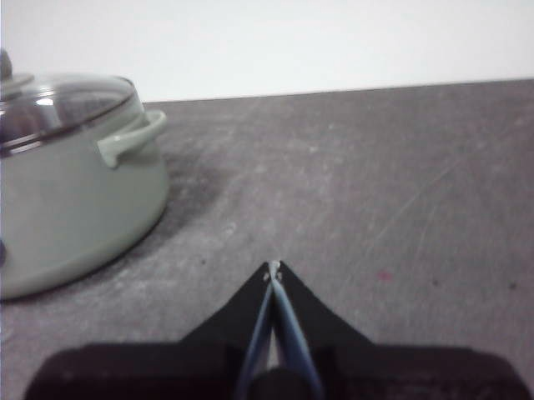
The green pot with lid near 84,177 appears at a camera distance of 0.300 m.
